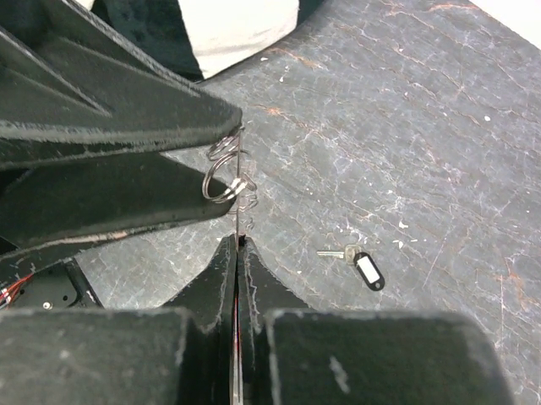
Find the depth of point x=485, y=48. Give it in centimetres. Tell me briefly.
56.5 cm or so.
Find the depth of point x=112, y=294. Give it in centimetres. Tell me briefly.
42.8 cm or so.
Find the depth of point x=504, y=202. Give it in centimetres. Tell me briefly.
47.7 cm or so.
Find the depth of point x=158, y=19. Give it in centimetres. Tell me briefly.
44.1 cm or so.
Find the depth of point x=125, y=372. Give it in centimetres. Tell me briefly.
3.0 cm or so.
